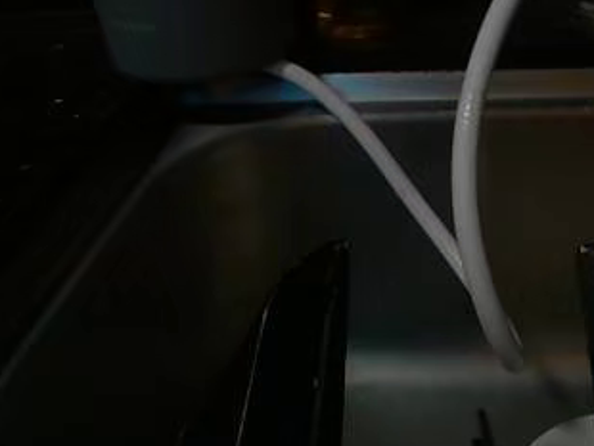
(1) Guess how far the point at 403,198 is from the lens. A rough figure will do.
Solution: 450 mm, roughly.
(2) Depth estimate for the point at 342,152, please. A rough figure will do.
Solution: Maybe 457 mm.
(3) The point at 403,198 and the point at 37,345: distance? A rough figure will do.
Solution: My estimate is 221 mm.
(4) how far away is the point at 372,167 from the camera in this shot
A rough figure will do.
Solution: Looks like 459 mm.
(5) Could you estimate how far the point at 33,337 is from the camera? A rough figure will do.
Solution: Close to 307 mm.
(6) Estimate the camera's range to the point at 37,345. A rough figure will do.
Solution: The camera is 306 mm from the point at 37,345.
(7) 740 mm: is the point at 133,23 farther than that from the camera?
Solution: Nope.
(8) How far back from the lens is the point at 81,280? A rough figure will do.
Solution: 342 mm.
